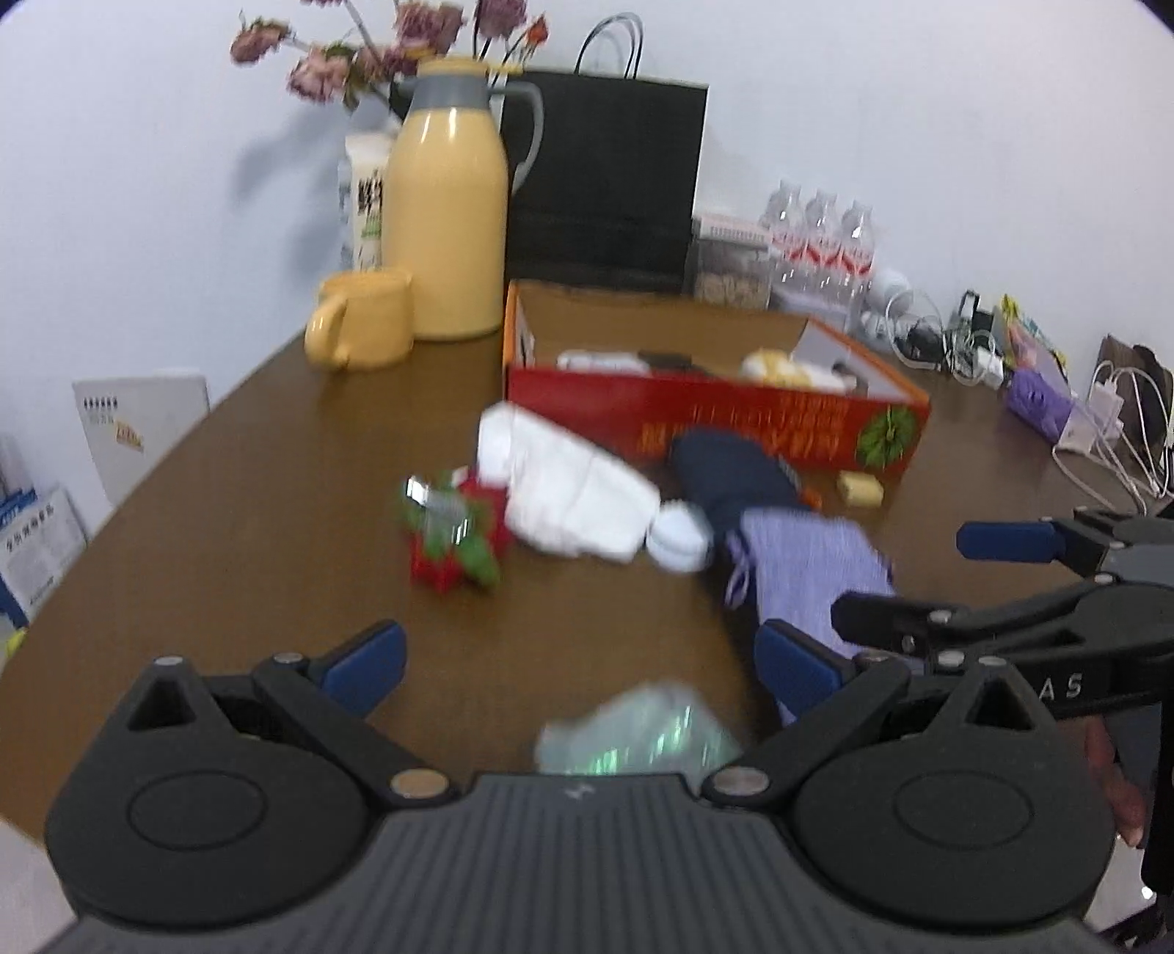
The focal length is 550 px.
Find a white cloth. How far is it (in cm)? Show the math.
Position in the image: (566, 492)
Opposite edges: (476, 451), (646, 538)
Span in pixels = sqrt((646 - 476)^2 + (538 - 451)^2) = 191 px
Actual span: about 10.6 cm
Depth = focal length * actual span / span in pixels = 550 * 10.6 / 191 = 30.5 cm
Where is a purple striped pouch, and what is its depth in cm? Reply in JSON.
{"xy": [815, 573], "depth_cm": 24.4}
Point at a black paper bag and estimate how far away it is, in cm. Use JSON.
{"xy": [610, 177], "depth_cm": 61.3}
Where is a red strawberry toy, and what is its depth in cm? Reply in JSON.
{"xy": [456, 536], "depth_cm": 25.0}
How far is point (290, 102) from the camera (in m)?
0.602
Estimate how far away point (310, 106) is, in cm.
61.2
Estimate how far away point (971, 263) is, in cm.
75.6
